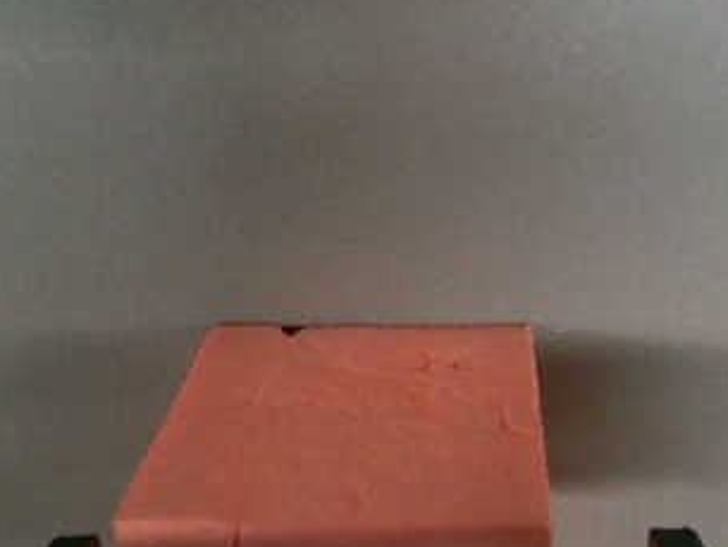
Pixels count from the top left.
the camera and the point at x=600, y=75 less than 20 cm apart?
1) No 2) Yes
2)

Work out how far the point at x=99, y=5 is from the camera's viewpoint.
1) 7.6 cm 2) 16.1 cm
2)

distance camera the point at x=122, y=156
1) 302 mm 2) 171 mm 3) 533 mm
2)

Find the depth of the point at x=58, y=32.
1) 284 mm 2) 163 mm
2)

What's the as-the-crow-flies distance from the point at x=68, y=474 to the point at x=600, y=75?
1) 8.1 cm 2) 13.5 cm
2)

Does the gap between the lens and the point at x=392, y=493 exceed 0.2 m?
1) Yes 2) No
2)

